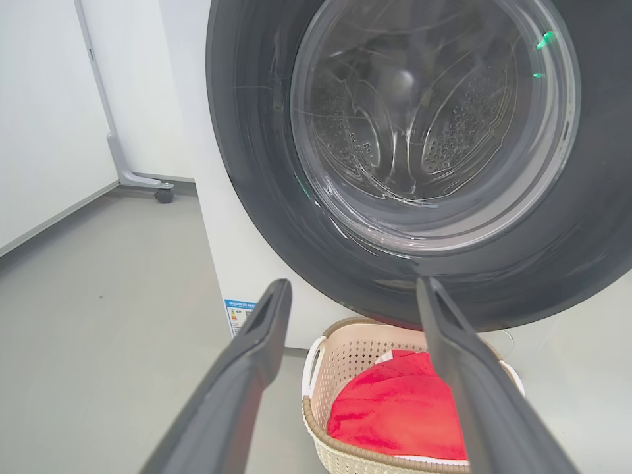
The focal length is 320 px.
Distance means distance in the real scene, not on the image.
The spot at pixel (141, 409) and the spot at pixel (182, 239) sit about 0.509 m from each other.
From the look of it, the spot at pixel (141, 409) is 0.540 m from the camera.
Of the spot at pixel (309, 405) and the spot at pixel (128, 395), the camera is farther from the spot at pixel (128, 395).
